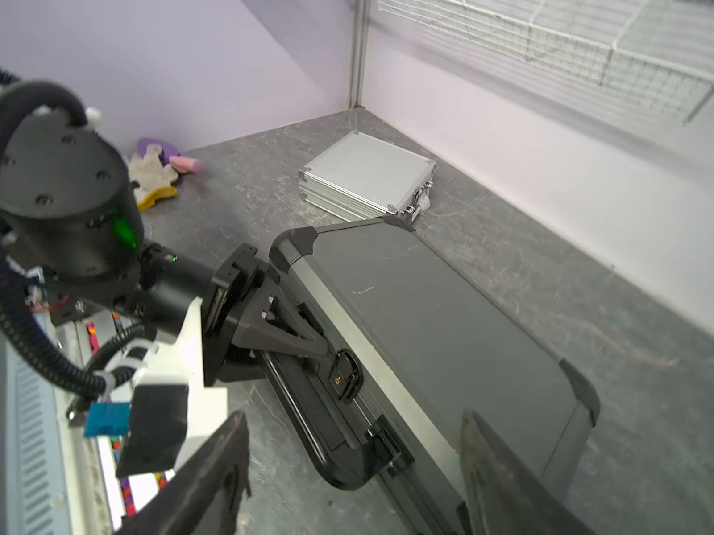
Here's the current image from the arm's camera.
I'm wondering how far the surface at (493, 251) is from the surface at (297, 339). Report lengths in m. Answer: Close to 0.450 m.
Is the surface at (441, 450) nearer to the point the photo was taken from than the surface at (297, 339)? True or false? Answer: true
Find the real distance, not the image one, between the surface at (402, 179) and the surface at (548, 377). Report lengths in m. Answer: I'd say 0.385 m.
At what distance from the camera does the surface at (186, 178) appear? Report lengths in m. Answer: Estimated at 0.601 m.
